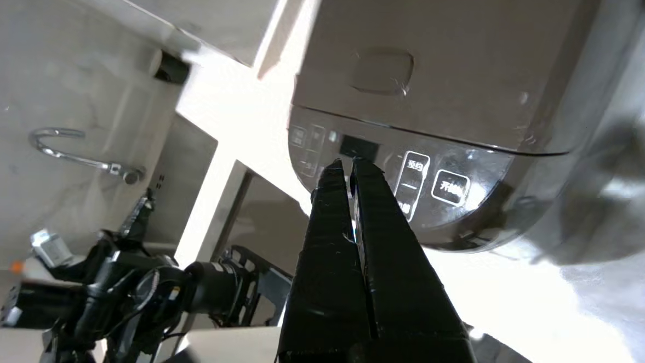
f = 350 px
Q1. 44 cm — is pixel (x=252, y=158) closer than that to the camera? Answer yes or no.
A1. no

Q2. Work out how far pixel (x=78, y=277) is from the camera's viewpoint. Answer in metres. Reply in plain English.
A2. Pixel (x=78, y=277) appears at a camera distance of 0.474 m.

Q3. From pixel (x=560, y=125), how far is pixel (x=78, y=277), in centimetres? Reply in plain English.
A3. The Euclidean distance from pixel (x=560, y=125) to pixel (x=78, y=277) measures 56.3 cm.

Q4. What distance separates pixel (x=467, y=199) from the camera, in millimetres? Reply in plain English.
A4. From where the picture was taken, pixel (x=467, y=199) is about 213 mm away.

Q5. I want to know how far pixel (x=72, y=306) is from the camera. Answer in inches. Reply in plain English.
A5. In camera coordinates, pixel (x=72, y=306) has a depth of 17.9 in.

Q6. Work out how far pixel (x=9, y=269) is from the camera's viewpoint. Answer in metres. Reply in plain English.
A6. The estimated depth of pixel (x=9, y=269) from the camera is 1.097 m.

